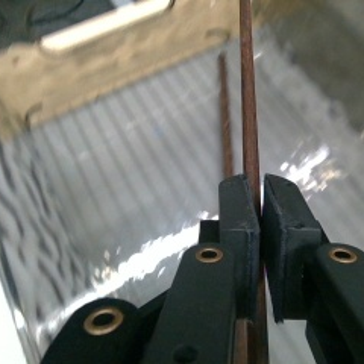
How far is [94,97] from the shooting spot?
221 mm

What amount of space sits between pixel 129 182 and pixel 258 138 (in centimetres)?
8.0

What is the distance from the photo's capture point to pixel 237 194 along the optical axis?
0.09 metres

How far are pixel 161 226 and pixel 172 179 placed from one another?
2.8 centimetres

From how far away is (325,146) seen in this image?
18.7cm

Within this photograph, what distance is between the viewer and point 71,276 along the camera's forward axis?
15.5 cm

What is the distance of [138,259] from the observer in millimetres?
175

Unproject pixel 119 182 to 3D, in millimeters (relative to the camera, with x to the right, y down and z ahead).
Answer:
(-35, 0, 195)

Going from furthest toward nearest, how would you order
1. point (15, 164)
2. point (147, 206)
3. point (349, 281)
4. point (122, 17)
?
point (122, 17) → point (147, 206) → point (15, 164) → point (349, 281)

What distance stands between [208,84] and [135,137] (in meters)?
0.06

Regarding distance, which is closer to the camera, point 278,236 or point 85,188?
point 278,236

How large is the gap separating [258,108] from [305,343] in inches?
5.32

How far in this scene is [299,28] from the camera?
0.749 ft

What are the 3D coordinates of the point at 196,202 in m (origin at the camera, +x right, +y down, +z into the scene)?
(0.008, 0.011, 0.184)

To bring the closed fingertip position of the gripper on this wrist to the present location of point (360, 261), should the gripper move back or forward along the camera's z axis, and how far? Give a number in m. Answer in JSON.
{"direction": "back", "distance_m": 0.047}

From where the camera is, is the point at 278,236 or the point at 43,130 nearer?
the point at 278,236

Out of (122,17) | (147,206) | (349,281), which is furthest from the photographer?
(122,17)

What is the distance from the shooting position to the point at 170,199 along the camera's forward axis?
0.612ft

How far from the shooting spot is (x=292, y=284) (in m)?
0.08

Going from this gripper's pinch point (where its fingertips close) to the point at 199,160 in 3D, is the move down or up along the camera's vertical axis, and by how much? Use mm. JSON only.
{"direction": "up", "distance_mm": 20}

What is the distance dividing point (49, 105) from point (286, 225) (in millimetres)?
189

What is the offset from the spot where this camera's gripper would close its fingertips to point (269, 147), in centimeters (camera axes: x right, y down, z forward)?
(2.7, -2.8, 8.1)

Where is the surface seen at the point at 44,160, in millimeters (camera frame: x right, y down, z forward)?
(-80, -13, 207)

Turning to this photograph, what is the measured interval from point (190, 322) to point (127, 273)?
12.6cm

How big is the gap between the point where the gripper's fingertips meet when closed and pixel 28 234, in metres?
0.09

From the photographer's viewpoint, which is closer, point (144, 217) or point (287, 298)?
point (287, 298)

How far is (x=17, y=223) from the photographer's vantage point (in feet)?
0.42
